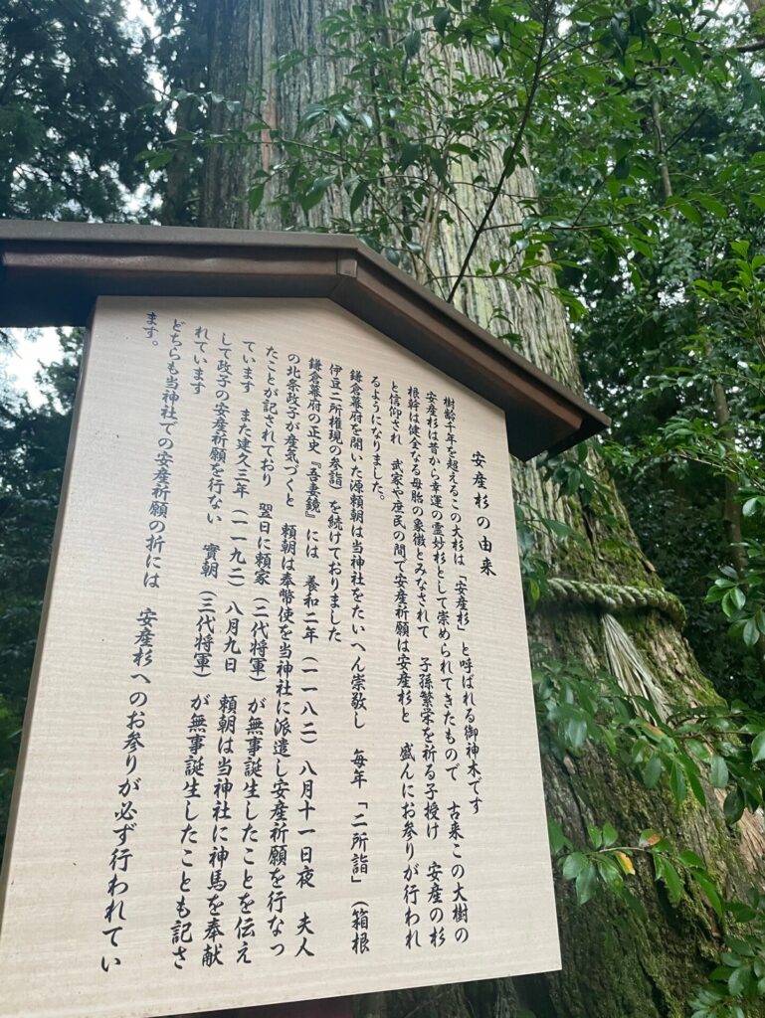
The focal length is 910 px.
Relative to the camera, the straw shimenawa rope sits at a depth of four hundred ninety-one centimetres.
